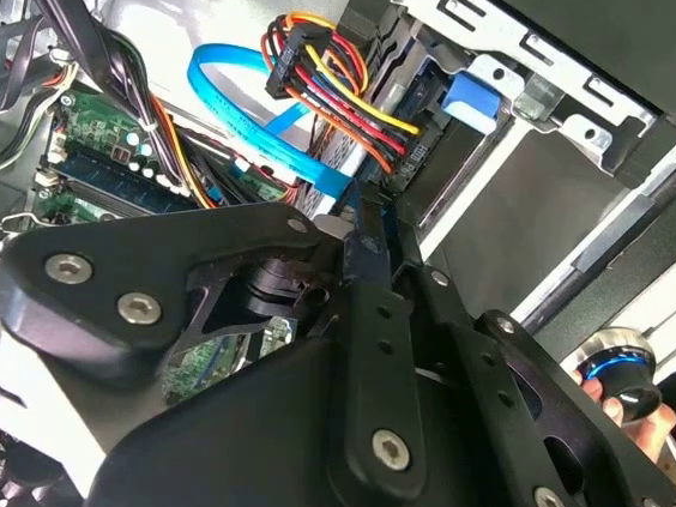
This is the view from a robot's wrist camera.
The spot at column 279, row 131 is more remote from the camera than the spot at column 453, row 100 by 10 cm.
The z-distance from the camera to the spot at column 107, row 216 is 33 cm.
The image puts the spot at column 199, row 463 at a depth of 6 cm.
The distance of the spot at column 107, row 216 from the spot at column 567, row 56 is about 30 cm.
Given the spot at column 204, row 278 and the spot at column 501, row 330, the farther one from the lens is the spot at column 501, row 330.
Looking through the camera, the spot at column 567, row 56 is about 12 cm away.
